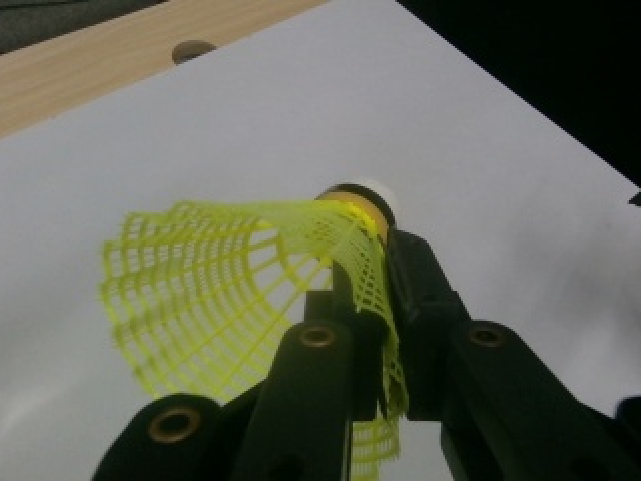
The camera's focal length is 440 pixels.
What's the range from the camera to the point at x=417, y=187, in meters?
0.391 m
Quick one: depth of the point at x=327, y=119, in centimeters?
40.8 cm
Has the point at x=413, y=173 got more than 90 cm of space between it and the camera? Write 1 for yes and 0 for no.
0
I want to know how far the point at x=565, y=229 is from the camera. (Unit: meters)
0.404 m
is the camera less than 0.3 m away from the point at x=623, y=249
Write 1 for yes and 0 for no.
0
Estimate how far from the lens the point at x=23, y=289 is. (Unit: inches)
11.0 in
